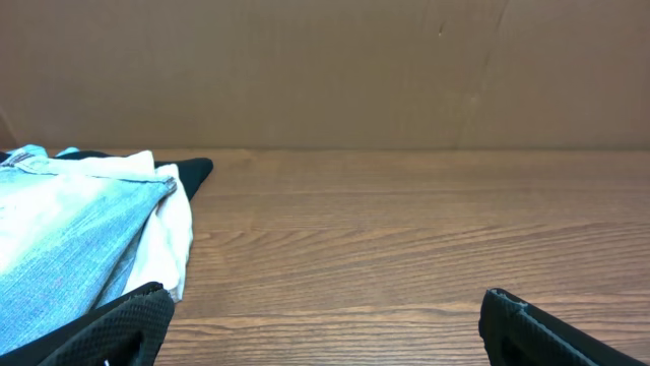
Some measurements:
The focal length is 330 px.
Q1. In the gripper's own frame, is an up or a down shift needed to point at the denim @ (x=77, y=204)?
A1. You'd move down.

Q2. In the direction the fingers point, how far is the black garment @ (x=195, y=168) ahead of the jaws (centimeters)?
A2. Around 38.4 cm to go.

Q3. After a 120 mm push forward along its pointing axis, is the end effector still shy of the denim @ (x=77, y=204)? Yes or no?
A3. yes

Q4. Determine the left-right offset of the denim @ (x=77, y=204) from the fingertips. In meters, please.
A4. Just about 0.241 m left.

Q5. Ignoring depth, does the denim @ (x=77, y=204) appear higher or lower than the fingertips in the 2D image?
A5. The denim @ (x=77, y=204) is higher in the 2D image.

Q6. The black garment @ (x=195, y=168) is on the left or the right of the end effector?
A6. Should be left.

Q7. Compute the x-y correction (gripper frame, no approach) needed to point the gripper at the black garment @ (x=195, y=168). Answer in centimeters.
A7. Move 19.6 cm left and 12.4 cm down.

